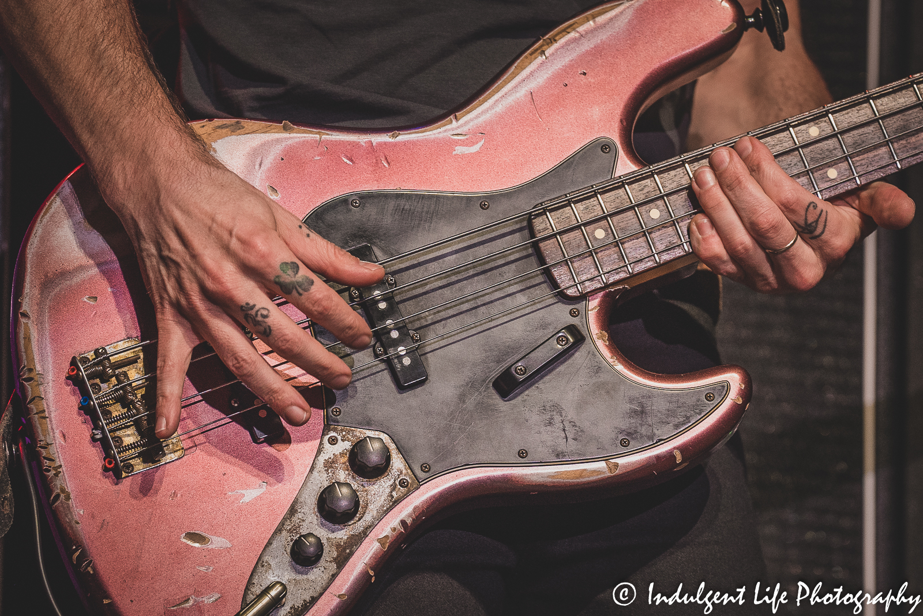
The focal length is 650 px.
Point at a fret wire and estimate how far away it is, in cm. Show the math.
Position in the image: (588, 243)
Edges: (571, 201), (604, 284)
Apparent size = √((604 - 571)² + (284 - 201)²) = 89 px
Physical size ≈ 6.1 cm
Distance from the camera = focal length × physical size / apparent size = 650 × 6.1 / 89 = 44.6 cm
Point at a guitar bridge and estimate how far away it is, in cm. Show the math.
Position in the image: (120, 408)
Edges: (98, 349), (144, 469)
Apparent size = √((144 - 98)² + (469 - 349)²) = 129 px
Physical size ≈ 7.6 cm
Distance from the camera = focal length × physical size / apparent size = 650 × 7.6 / 129 = 38.3 cm
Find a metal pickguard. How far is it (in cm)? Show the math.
Position in the image: (494, 343)
Edges: (353, 195), (608, 457)
Apparent size = √((608 - 353)² + (457 - 195)²) = 366 px
Physical size ≈ 24.0 cm
Distance from the camera = focal length × physical size / apparent size = 650 × 24.0 / 366 = 42.6 cm
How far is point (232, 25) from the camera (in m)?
0.477
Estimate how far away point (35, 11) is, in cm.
40.1
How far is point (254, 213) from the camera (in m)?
0.371
